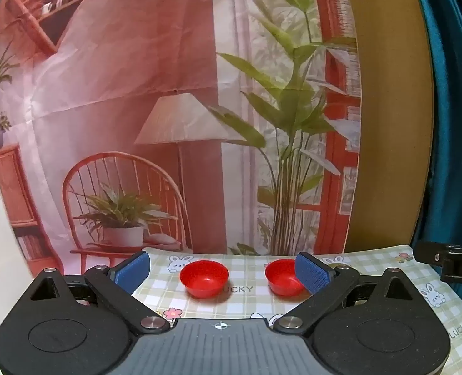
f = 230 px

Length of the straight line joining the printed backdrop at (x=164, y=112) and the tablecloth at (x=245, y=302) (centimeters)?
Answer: 51.0 cm.
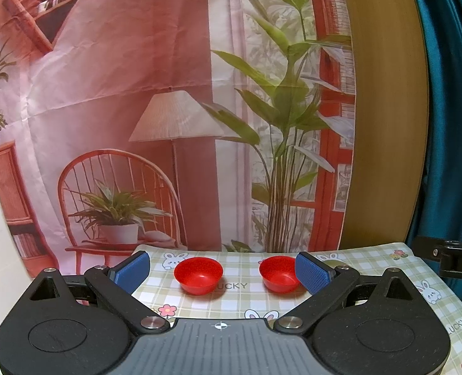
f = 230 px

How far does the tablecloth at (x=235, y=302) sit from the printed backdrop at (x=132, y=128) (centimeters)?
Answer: 50.9 cm.
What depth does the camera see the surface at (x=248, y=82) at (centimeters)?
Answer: 54.7 cm.
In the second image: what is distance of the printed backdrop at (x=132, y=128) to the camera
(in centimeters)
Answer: 56.8 cm.
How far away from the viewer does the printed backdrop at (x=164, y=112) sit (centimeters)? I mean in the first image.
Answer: 55.8 cm.
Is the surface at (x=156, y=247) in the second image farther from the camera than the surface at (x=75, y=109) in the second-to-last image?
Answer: Yes.
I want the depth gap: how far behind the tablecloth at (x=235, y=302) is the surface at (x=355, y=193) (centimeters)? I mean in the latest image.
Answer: 16.8 cm.
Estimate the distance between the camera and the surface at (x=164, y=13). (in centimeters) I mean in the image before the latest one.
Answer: 46.0 cm.
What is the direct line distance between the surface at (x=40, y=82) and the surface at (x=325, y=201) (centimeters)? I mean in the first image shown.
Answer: 96.2 cm.
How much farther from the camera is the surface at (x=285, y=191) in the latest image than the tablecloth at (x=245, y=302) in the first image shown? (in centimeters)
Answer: 15.7 cm.
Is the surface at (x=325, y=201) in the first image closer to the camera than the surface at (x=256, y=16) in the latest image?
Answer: No.
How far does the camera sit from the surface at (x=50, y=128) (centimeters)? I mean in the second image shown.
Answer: 53.6 cm.
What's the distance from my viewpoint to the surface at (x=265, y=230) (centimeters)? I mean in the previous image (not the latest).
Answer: 71.8 cm.
